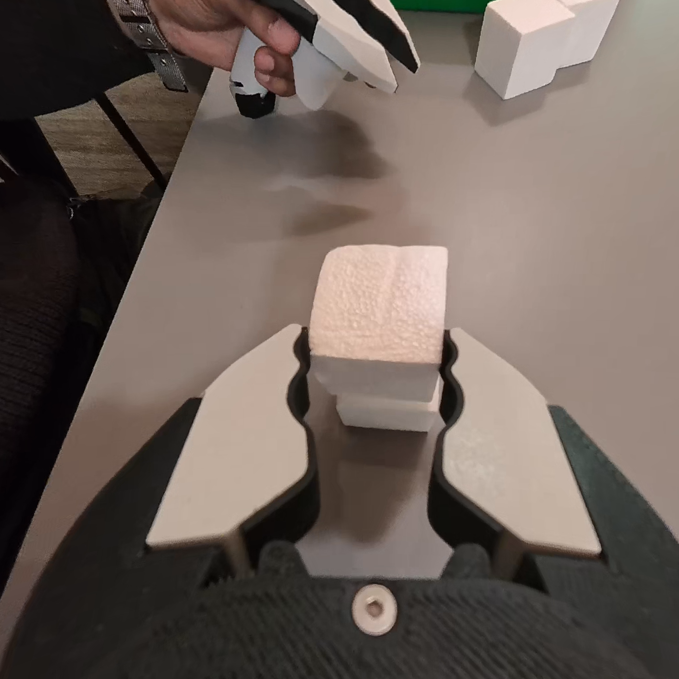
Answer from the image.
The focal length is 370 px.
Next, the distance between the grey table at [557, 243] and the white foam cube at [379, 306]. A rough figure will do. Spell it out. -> nineteen centimetres
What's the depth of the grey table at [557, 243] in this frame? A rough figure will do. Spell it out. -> twenty-five centimetres
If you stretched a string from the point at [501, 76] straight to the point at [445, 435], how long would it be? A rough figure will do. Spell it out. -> thirty-five centimetres
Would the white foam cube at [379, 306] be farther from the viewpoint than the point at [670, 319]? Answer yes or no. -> no
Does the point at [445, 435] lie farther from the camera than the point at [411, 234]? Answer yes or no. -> no
